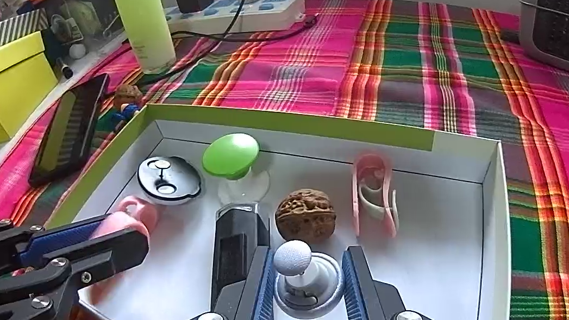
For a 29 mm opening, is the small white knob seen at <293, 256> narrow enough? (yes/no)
yes

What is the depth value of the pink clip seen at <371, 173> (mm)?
Maybe 180 mm.

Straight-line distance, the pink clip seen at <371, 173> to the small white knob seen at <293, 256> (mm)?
It's about 93 mm.

